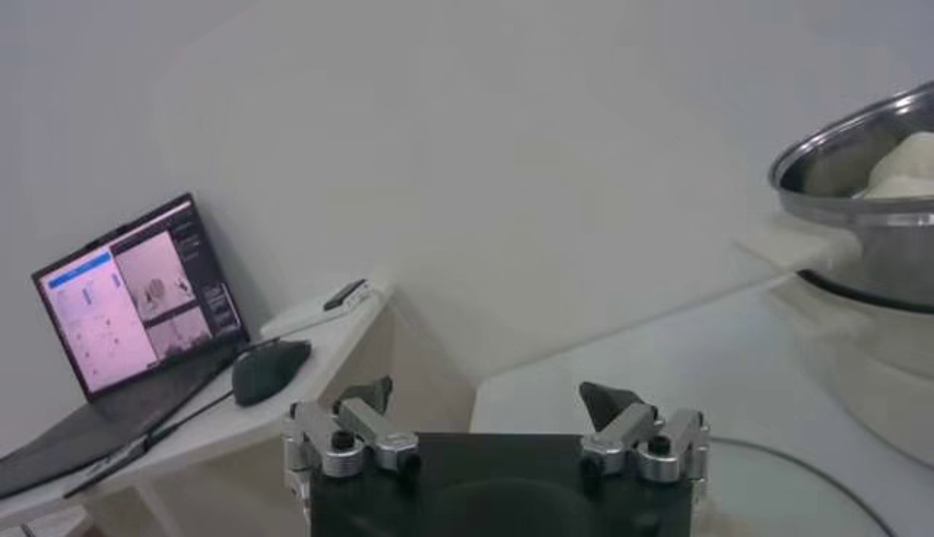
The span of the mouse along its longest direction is 3.6 inches.
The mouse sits 19.3 inches from the camera.
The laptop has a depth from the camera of 30.5 inches.
